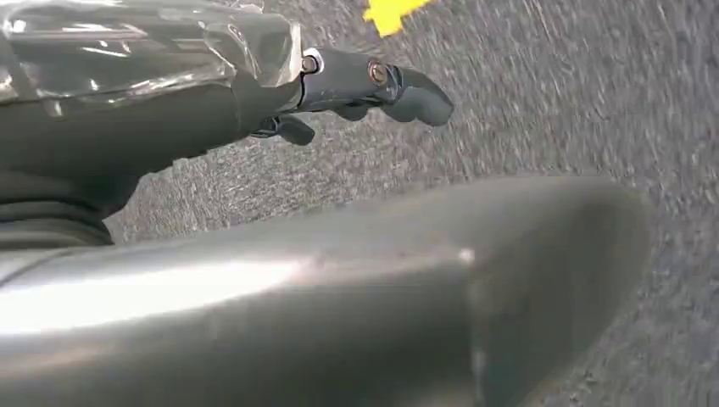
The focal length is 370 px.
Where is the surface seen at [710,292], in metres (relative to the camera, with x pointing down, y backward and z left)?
(0.093, -0.394, -0.381)

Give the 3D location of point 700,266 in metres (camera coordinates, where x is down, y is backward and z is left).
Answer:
(0.066, -0.397, -0.373)

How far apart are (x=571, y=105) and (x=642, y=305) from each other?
245mm

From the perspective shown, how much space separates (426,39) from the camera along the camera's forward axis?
1.635 ft

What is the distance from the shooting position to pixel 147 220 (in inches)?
27.53

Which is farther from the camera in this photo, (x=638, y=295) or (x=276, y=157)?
(x=276, y=157)

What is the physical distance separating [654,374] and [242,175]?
617mm

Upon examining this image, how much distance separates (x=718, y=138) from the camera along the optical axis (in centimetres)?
38.9

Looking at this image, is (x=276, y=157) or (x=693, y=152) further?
(x=276, y=157)

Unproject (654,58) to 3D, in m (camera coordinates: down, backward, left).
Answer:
(-0.164, -0.407, -0.330)

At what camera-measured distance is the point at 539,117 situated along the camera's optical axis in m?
0.450

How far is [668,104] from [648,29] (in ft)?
0.289

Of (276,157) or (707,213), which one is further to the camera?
(276,157)

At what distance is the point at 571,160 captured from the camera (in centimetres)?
43.8

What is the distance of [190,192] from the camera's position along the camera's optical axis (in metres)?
0.657

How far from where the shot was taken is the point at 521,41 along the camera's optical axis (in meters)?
0.456

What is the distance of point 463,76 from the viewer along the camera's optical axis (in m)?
0.482

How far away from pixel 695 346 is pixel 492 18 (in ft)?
1.467

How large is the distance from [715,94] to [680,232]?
0.151 m

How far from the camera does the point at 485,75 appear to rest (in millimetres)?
472

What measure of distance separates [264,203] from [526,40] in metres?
0.437
